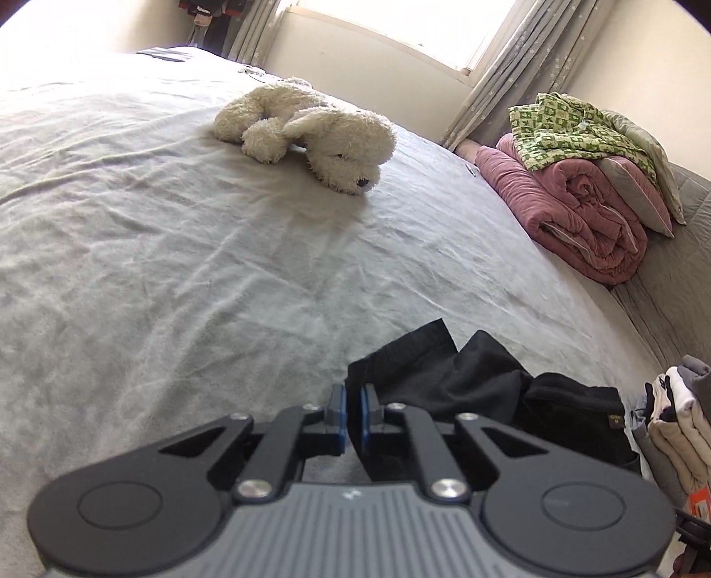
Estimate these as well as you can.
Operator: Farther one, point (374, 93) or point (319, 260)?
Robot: point (374, 93)
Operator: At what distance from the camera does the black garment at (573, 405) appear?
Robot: 17.5 cm
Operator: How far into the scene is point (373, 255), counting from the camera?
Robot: 33.8 cm
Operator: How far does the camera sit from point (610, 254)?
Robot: 81.5 cm
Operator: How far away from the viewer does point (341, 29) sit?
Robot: 165.1 cm
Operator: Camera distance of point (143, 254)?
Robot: 20.3 cm
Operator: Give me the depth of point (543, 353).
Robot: 36.0 cm
